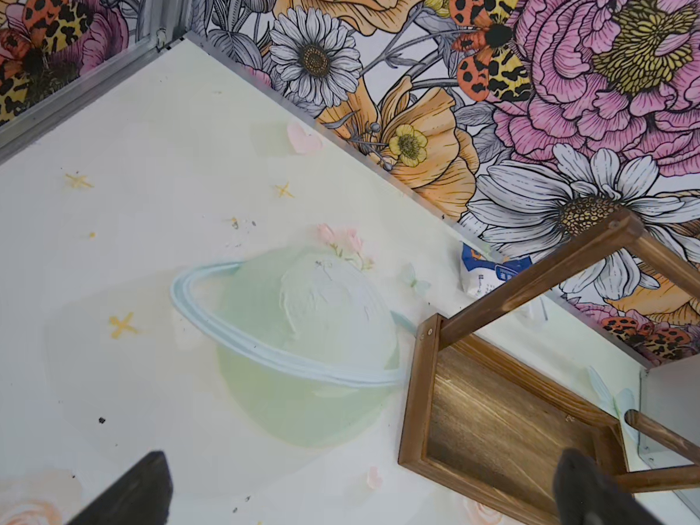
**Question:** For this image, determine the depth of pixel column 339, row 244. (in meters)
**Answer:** 0.472 meters

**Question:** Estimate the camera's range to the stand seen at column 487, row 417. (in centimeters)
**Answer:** 44.9 centimeters

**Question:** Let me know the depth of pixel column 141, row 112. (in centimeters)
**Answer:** 42.7 centimeters

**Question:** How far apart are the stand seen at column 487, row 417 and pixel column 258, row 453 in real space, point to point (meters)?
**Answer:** 0.264 meters

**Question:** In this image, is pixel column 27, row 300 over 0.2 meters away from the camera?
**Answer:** yes

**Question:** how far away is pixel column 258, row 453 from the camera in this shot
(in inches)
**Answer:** 12.9 inches

